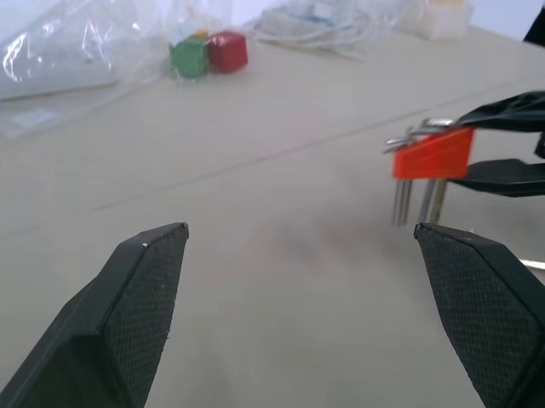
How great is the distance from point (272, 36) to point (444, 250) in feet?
1.949

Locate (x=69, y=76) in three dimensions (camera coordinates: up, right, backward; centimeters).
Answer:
(16.7, -25.9, -41.7)

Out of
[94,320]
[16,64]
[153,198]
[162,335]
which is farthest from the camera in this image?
[16,64]

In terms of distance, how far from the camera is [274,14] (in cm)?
59.5

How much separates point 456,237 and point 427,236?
0.052 feet

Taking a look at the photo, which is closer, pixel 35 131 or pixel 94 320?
pixel 94 320

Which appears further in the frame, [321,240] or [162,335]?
[321,240]

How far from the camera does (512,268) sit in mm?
67

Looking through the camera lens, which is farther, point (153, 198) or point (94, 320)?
point (153, 198)

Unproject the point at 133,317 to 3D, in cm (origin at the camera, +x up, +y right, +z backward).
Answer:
(-2.2, -2.7, -6.4)

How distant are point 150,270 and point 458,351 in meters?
0.074

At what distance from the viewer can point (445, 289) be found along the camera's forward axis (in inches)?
3.35

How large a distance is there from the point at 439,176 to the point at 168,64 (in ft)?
1.401

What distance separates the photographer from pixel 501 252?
0.071 meters

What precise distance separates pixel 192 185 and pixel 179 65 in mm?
258

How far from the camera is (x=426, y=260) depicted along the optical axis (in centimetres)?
9.7

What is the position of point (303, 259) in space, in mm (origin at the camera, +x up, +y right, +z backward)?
(-34, 20, -214)

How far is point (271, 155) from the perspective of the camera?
322mm

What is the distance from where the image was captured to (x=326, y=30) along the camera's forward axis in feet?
1.842

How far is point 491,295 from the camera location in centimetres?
6.7

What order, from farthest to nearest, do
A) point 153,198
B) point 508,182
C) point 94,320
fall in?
1. point 153,198
2. point 508,182
3. point 94,320

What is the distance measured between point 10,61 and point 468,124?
50.7cm

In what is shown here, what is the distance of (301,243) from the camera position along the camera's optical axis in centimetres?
22.5
